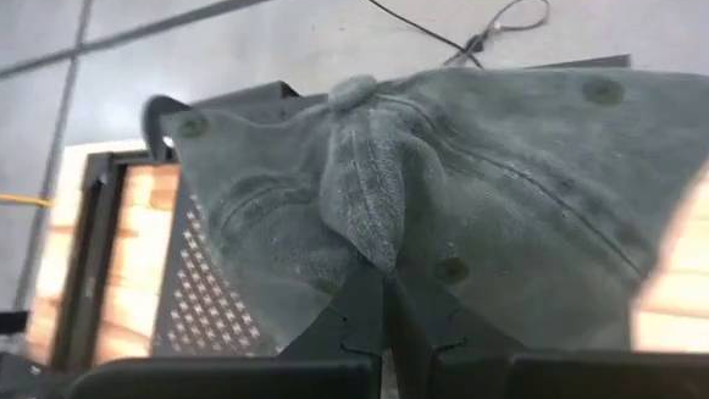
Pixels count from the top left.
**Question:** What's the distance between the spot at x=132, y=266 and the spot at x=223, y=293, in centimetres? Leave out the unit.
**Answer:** 33.1

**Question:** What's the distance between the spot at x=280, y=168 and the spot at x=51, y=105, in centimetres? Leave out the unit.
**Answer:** 304.1

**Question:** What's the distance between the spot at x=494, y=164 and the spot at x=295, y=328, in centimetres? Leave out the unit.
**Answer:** 7.8

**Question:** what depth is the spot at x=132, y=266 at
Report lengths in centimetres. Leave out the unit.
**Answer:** 53.9

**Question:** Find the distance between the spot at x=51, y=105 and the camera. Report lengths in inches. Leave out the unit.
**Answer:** 95.9

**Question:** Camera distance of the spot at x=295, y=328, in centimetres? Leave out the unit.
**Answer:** 11.3

